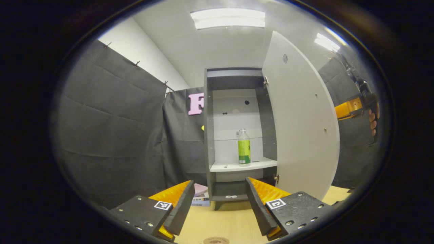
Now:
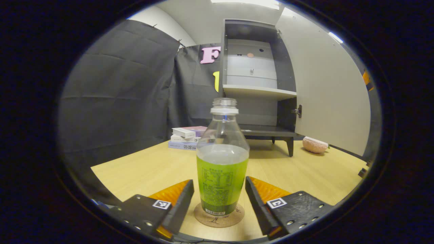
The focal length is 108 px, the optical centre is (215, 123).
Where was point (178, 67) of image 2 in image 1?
[167, 119]
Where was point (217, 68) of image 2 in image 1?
[204, 123]
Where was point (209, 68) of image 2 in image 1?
[197, 120]
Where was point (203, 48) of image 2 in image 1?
[190, 95]
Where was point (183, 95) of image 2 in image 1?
[175, 150]
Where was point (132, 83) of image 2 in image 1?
[125, 142]
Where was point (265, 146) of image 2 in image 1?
hidden
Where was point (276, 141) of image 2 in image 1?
hidden
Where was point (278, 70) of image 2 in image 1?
[264, 128]
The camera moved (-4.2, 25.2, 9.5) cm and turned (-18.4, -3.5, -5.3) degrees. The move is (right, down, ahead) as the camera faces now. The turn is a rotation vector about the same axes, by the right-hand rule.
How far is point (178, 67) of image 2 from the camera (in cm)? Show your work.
In image 1: (167, 119)
Lens distortion: too large to triangulate
Depth by eye: about 102.0 cm
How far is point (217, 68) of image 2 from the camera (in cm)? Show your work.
In image 1: (204, 123)
Lens distortion: too large to triangulate
Depth by eye: about 101.4 cm
